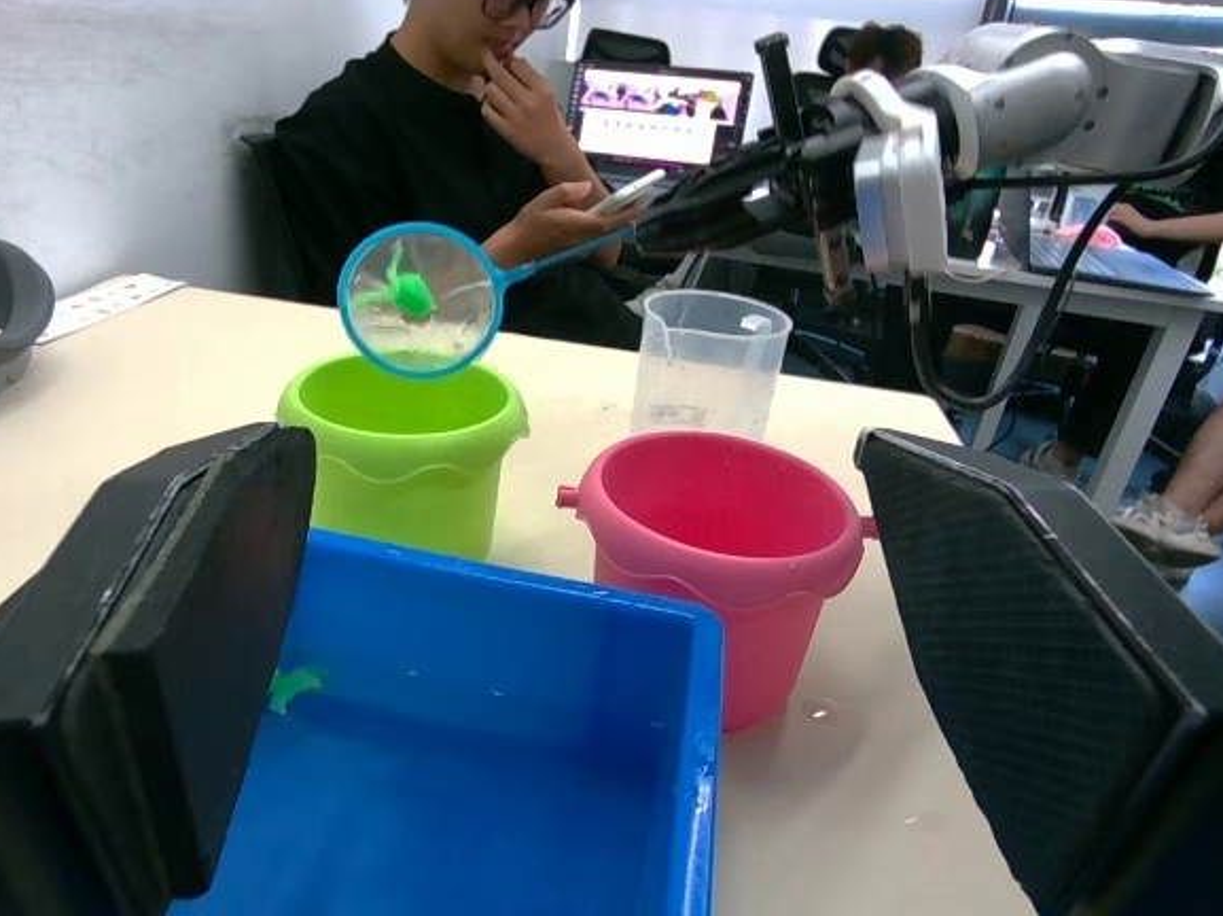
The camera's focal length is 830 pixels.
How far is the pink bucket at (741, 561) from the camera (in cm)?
31.7
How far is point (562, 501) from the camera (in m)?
0.321
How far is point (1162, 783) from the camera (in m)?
0.055
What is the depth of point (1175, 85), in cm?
33.6
